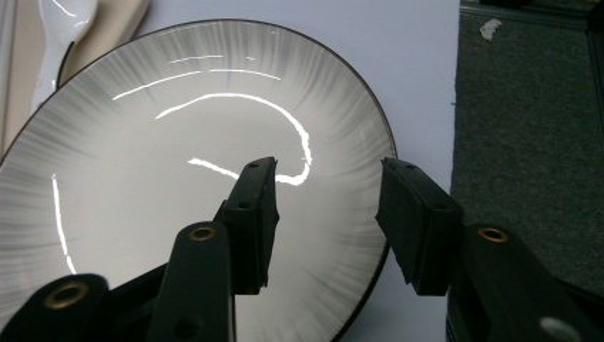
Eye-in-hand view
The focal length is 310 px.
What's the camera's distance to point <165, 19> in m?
approx. 0.220m
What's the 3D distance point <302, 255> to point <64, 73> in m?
approx. 0.187m
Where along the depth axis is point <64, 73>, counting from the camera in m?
approx. 0.193m
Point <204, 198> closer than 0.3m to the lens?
yes
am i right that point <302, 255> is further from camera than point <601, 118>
no
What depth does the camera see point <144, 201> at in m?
approx. 0.164m
